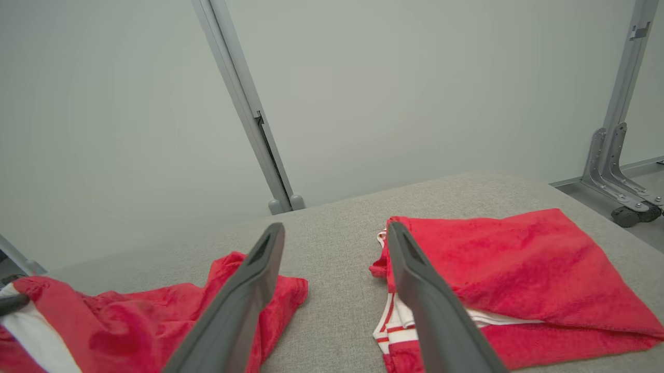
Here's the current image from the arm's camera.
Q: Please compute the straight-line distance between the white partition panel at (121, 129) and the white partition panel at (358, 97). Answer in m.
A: 0.652 m
